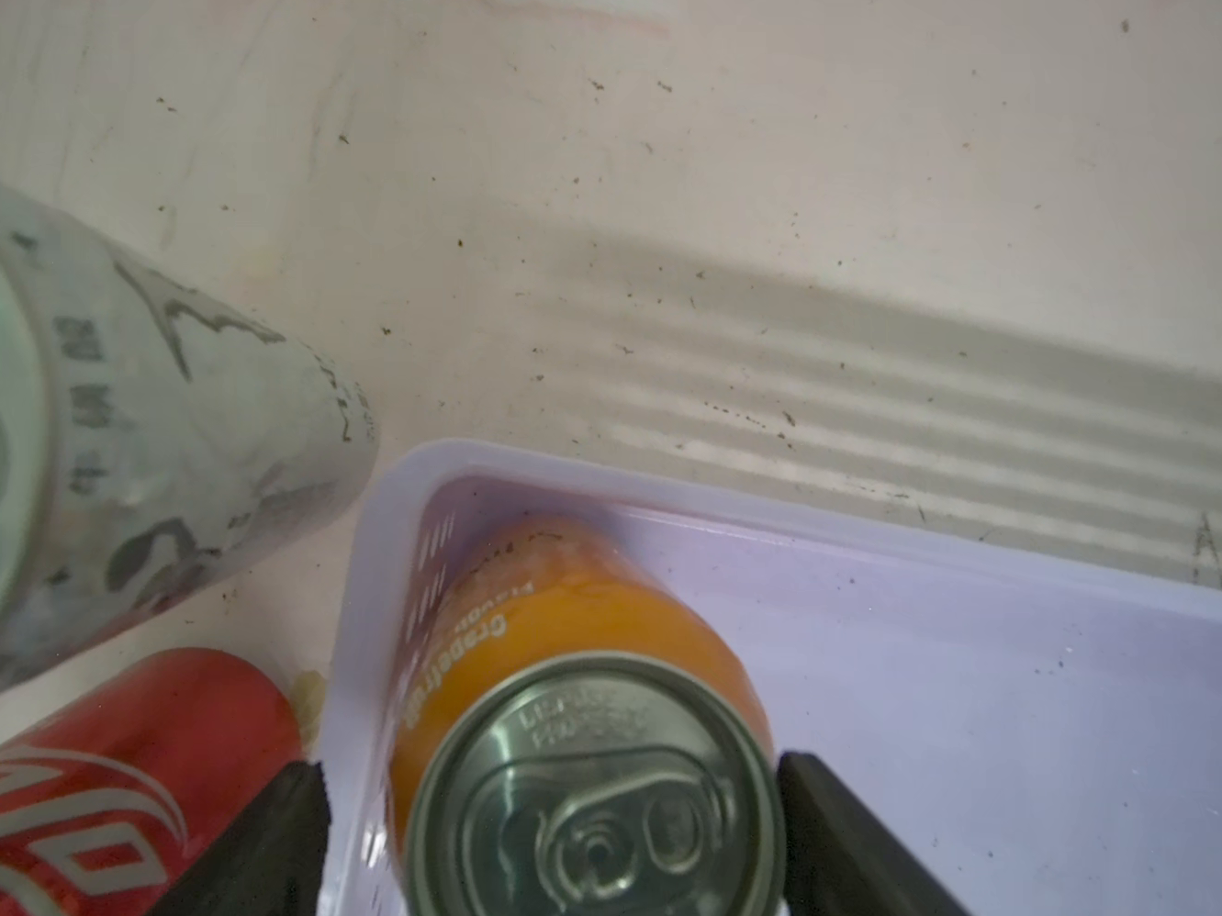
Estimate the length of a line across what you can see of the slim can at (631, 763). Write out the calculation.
Actual size ~ 5.6 cm
Endpoints: (391, 763), (772, 763)
Apparent size = 772 - 391 = 381 px
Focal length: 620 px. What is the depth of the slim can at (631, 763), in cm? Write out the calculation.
Distance = focal length * actual size / apparent size = 620 * 5.6 / 381 = 9.1 cm
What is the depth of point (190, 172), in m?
0.195
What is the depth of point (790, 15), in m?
0.211
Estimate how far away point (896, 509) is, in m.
0.214
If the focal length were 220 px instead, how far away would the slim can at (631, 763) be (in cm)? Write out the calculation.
Distance = focal length * actual size / apparent size = 220 * 5.6 / 381 = 3.2 cm
